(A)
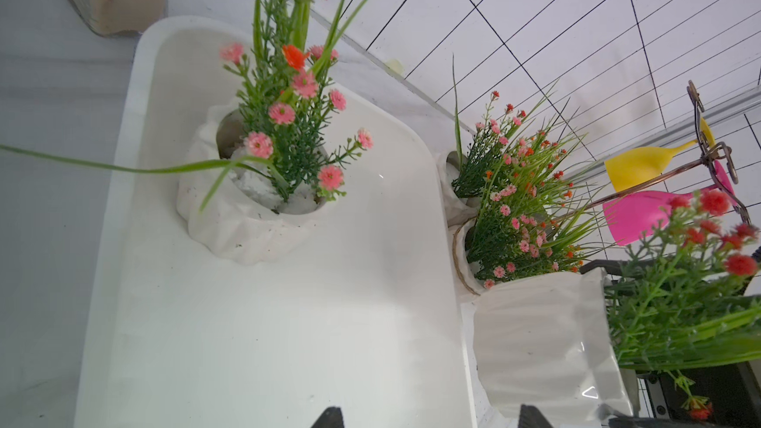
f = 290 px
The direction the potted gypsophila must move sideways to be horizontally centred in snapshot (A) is left.
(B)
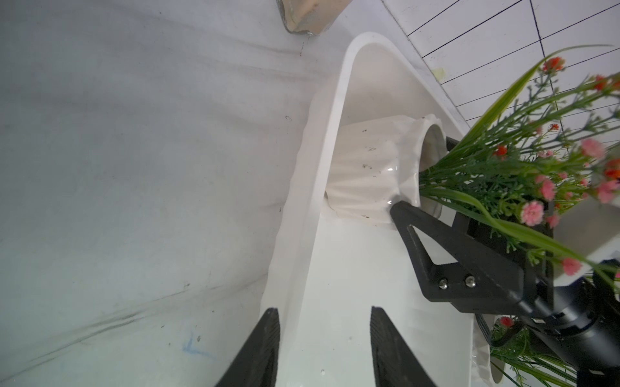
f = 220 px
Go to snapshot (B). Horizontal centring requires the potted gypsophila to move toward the left.
